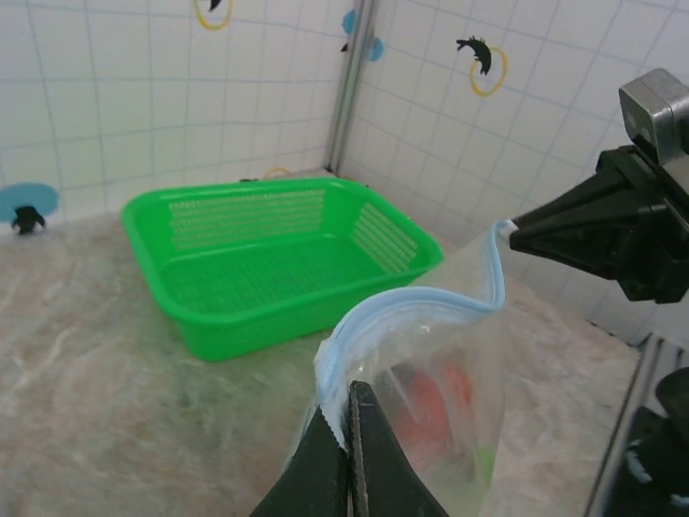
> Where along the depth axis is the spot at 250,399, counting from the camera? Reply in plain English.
Close to 17 inches.
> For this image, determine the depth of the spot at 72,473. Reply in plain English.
That's 14 inches.
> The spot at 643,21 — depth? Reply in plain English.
I'd say 23 inches.
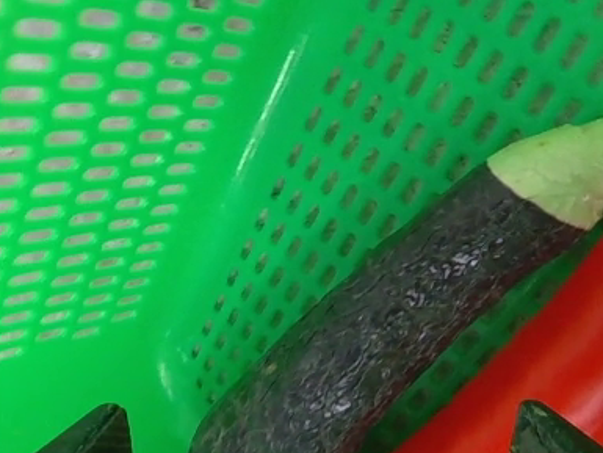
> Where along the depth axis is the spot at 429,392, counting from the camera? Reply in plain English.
Close to 6 inches.
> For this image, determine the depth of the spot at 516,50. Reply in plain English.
That's 5 inches.
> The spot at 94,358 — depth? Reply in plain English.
I'd say 8 inches.
